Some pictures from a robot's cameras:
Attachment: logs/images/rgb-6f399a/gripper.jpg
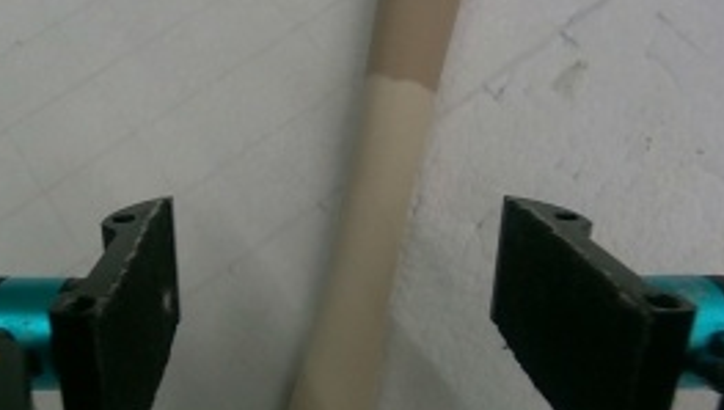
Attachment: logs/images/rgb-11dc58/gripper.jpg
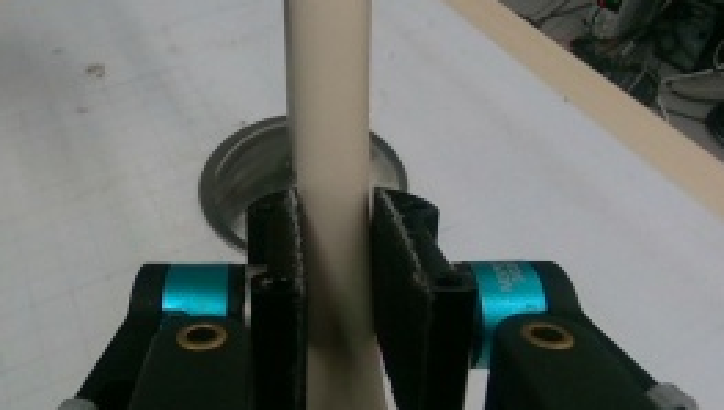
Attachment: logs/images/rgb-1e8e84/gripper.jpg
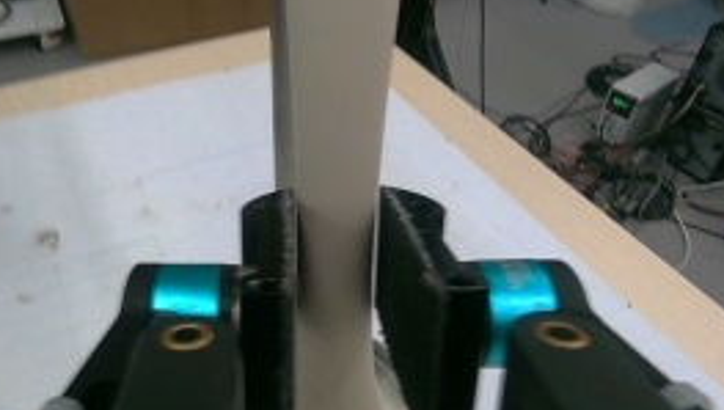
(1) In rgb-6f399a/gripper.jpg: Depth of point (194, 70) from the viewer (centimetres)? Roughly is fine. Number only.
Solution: 14
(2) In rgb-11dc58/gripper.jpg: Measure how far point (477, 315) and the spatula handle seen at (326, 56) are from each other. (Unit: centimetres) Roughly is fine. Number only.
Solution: 4
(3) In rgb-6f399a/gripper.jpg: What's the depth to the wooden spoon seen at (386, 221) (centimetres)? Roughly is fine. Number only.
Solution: 13
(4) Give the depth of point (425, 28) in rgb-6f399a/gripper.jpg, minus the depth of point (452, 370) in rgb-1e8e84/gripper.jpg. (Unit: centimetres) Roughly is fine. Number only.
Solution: 7
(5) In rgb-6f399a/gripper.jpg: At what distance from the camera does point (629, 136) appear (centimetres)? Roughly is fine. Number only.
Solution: 14
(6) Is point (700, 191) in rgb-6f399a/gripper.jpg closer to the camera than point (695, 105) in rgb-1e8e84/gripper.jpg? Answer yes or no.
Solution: yes
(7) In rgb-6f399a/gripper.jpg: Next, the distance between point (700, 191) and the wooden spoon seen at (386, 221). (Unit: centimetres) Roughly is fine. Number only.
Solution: 7
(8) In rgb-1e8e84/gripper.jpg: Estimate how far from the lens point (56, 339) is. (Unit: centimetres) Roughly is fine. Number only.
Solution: 35
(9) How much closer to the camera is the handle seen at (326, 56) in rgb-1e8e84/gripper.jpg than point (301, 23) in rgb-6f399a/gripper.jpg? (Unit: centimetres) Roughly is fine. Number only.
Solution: 6
